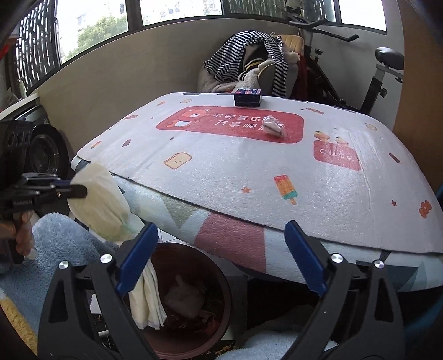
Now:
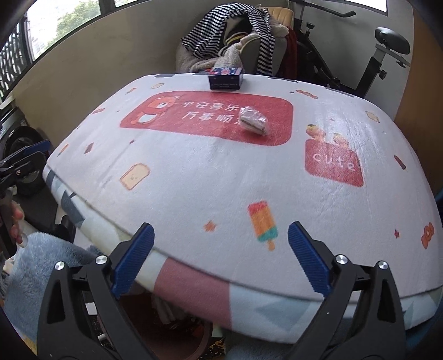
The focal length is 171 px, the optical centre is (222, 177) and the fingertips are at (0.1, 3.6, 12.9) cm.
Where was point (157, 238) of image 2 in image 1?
[201, 199]
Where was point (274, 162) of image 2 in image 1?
[290, 153]
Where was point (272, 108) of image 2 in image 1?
[287, 120]
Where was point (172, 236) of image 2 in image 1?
[215, 196]
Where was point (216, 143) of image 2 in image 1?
[245, 141]
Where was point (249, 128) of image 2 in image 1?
[270, 131]
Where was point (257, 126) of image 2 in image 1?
[277, 129]
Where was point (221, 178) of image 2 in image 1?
[251, 162]
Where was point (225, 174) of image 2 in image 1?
[254, 159]
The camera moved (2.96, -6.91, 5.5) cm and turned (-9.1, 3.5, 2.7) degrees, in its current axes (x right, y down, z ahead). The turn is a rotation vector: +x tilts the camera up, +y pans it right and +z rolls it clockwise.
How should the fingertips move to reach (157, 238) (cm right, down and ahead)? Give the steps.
Same point in image 1: (201, 199)
Lens distortion: too large to triangulate
Estimated depth ≈ 16.4 cm
Right of the camera ≈ -6.9 cm
Down from the camera ≈ 6.4 cm
Offset = (right, down, depth) - fingertips = (-6.9, 6.4, 16.4) - (0.1, 3.6, 12.9) = (-7.0, 2.8, 3.5) cm
Would closing now pinch that exact spot? no
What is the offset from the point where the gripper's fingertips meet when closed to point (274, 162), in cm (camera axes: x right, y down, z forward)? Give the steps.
Same point in image 1: (290, 153)
Lens distortion: small
Without the rotation = (290, 153) rotated by (9.1, -3.5, -2.7) degrees = (279, 122)
Parallax in y = 122 - 162 = -40 px
Pixels from centre = 122 - 177 = -55 px
Depth = (focal length · move down - pixels from centre · move ahead) / parallax = (171 · (-6.91) - (-55) · 5.5) / (-40) = (-1181.61 - (-302.5)) / (-40) = -879.11 / (-40) = 22.0 cm
Right of the camera ≈ 6.9 cm
Down from the camera ≈ -2.0 cm
Offset = (right, down, depth) - fingertips = (6.9, -2.0, 22.0) - (0.1, 3.6, 12.9) = (6.8, -5.6, 9.1) cm
Would closing now pinch that exact spot? no
